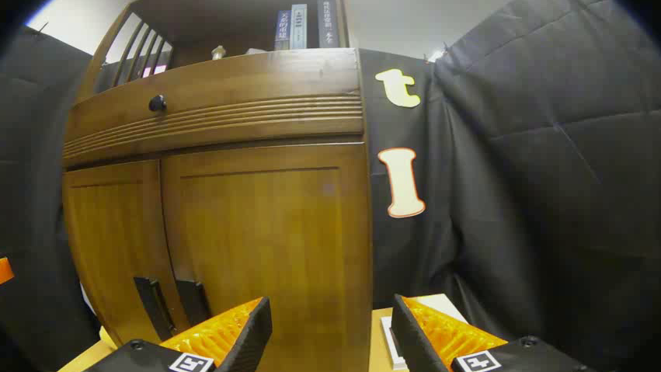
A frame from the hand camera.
the handles located at [189, 300] or pixel [477, 144] in front - the handles located at [189, 300]
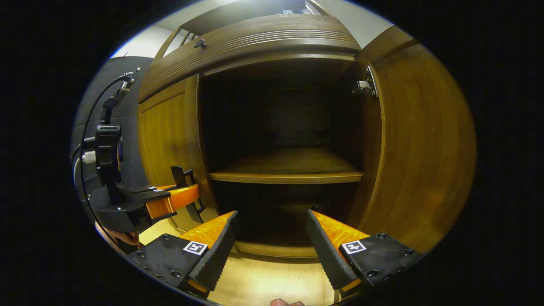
pixel [183, 128] or pixel [291, 132] in front - pixel [183, 128]
